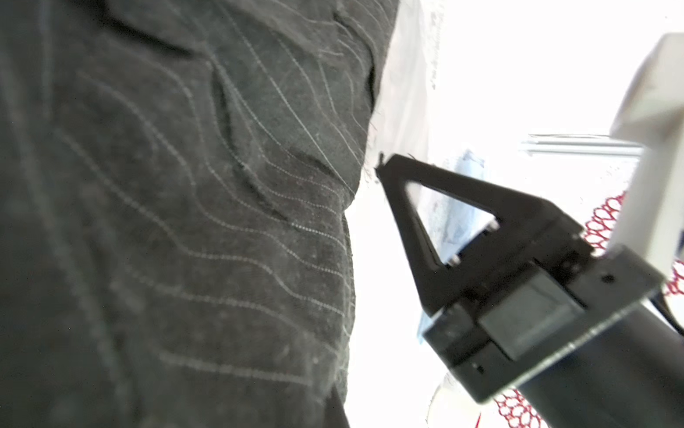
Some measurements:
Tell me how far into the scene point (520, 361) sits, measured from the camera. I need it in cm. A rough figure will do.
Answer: 10
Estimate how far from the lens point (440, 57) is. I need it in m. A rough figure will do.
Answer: 0.32
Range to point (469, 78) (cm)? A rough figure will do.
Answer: 40
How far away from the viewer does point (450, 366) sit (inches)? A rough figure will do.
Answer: 4
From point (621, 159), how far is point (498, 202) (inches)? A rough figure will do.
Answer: 32
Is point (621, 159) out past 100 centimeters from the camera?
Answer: Nope.
